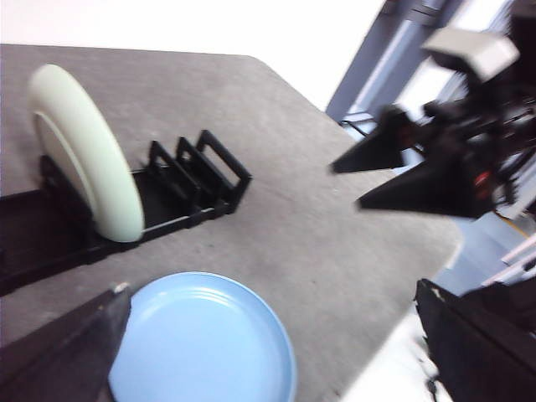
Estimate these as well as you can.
Centering the claw on the blue plate @ (205, 339) means moving it 3.1 in to the left and 9.0 in down.
Weighing the green plate @ (88, 151) against the rack @ (188, 179), the one closer to the hand is the green plate.
